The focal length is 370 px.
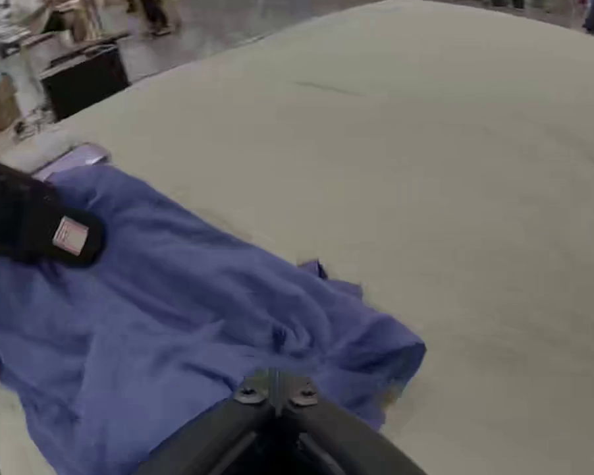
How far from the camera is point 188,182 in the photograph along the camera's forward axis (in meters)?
0.40

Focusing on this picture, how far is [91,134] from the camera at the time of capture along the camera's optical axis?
21.15 inches

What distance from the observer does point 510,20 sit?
90.5 centimetres

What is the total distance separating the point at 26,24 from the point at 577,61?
4.09 metres

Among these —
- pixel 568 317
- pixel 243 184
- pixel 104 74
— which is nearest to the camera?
pixel 568 317

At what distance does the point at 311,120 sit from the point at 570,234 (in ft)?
1.11

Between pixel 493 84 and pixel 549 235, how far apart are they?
0.36 metres

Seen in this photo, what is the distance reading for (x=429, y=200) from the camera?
33.9 centimetres

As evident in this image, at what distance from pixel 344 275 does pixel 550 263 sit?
175 millimetres

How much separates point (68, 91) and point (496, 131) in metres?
1.57

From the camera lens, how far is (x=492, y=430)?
18.5cm

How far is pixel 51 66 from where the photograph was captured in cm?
133.5

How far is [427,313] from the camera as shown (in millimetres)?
252

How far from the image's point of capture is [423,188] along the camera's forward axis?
0.35 m

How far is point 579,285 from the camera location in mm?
246

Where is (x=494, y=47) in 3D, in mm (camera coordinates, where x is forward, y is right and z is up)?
(683, 444, 407)

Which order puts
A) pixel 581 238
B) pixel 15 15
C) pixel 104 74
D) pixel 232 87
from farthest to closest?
pixel 15 15
pixel 104 74
pixel 232 87
pixel 581 238

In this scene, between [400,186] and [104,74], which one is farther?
[104,74]

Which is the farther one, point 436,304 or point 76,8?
point 76,8

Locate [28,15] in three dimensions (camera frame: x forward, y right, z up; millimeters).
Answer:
(2487, -2525, 2060)

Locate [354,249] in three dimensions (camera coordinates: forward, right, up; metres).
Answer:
(0.304, 0.047, -0.010)

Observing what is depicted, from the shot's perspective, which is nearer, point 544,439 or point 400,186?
point 544,439

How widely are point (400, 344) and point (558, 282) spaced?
15.5cm
